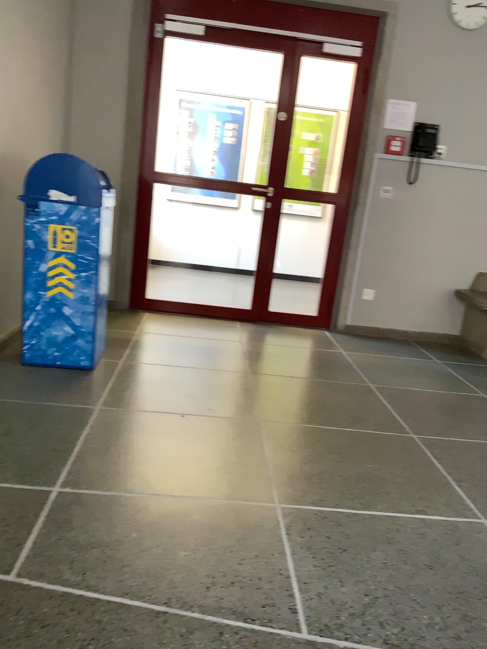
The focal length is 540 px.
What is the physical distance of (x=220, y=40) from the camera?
3979mm

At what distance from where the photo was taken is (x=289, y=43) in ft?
13.1

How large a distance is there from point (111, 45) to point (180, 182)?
1.07m

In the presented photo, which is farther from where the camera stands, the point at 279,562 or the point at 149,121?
the point at 149,121

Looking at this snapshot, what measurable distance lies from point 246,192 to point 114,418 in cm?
244

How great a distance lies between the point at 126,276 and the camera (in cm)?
426

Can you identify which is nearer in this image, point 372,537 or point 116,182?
point 372,537

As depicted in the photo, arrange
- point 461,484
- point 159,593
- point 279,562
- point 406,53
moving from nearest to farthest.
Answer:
1. point 159,593
2. point 279,562
3. point 461,484
4. point 406,53

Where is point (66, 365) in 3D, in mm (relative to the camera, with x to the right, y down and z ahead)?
(-917, 248, 2811)

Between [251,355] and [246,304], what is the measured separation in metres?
1.13

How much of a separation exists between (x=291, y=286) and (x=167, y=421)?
2.74 metres

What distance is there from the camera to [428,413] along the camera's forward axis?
2.82 metres

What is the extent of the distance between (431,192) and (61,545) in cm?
378

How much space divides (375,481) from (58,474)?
1136 millimetres

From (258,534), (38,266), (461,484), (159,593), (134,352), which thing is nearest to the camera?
(159,593)

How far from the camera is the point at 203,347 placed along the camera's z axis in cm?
351

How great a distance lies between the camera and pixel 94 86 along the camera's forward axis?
395cm

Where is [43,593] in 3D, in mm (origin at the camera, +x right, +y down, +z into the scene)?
(-478, 662, 1299)

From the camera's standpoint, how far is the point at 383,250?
4359 millimetres

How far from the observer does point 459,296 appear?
14.4ft

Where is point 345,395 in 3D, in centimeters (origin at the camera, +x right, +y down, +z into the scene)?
(55, 42, 293)

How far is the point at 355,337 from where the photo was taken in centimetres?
426
